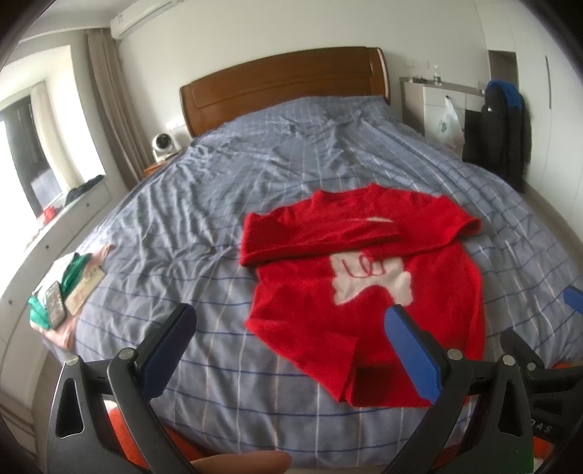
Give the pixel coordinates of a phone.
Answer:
(55, 305)

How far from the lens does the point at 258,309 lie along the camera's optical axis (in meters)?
0.29

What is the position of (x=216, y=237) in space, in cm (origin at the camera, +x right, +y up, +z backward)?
(-15.2, 0.8, -45.5)

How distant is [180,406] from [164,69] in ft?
7.93

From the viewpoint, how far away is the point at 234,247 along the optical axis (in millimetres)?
422

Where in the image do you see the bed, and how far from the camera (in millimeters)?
[204,233], 474 millimeters

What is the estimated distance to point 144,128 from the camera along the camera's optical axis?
1.78 metres

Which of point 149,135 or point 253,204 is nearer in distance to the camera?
point 253,204

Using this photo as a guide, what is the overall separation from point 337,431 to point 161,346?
0.713ft

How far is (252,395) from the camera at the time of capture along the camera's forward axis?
21.5 cm

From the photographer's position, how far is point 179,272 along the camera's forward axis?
1.273 feet

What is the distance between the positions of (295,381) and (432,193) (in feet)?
1.53

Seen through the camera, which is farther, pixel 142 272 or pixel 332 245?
pixel 142 272

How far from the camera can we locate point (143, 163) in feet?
6.19

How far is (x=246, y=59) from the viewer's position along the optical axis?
1393mm

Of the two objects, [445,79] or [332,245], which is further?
[445,79]

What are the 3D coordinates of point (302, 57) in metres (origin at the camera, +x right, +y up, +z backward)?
(0.106, 1.420, -1.302)

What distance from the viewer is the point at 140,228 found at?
570 millimetres

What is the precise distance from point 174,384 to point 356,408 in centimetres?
23.2
